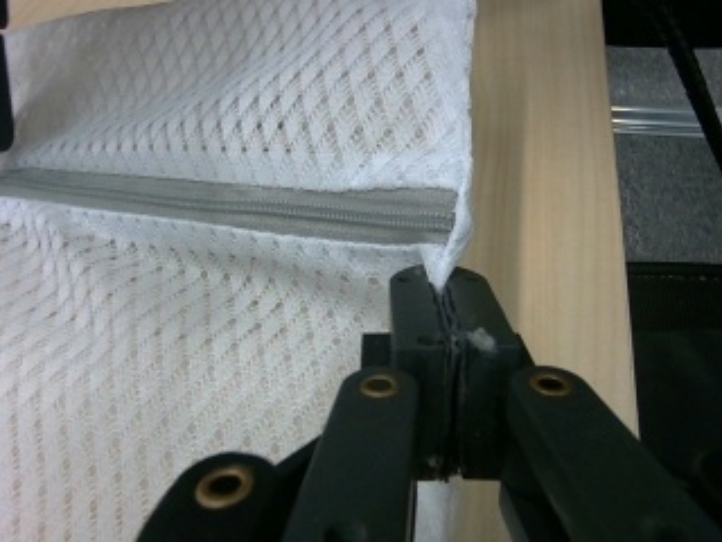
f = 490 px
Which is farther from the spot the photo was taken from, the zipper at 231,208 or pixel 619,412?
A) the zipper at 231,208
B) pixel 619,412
A
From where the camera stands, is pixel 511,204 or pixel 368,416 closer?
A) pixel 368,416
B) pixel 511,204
A
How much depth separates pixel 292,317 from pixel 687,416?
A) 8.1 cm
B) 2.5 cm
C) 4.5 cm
C
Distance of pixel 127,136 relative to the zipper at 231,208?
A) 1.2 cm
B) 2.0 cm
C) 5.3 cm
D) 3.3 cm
C
